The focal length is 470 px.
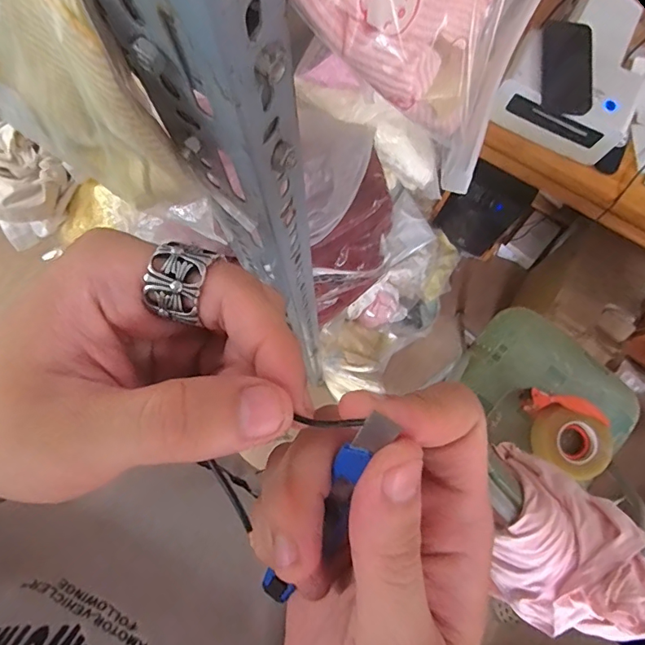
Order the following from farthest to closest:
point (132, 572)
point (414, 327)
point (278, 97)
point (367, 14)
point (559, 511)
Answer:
point (414, 327), point (559, 511), point (132, 572), point (278, 97), point (367, 14)

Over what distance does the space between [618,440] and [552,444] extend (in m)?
0.151

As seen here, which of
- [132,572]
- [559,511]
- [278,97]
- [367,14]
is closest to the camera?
[367,14]

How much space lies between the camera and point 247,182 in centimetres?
24.3

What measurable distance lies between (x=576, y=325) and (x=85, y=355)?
1330 millimetres

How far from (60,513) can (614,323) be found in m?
1.357

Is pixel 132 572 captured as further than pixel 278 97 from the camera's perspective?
Yes

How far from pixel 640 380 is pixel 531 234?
585 millimetres

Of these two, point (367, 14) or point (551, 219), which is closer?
point (367, 14)

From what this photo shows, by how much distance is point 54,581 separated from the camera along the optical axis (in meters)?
0.263

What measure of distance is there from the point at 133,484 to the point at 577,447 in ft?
3.023

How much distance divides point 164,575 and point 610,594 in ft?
1.767

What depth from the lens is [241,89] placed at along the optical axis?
17.1 centimetres

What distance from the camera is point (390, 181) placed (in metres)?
0.774

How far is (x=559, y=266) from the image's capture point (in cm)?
132.8

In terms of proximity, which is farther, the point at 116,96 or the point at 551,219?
the point at 551,219

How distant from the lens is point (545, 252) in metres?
1.501

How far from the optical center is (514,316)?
1.063 meters

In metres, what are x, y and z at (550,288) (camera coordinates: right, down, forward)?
(0.623, -0.092, 1.277)

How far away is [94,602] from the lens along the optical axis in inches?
10.42

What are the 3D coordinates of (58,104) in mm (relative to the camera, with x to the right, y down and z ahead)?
(-120, -99, 213)

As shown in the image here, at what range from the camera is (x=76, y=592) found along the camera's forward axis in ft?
0.868

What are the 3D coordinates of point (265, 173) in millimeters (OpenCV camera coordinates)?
(-29, -76, 237)
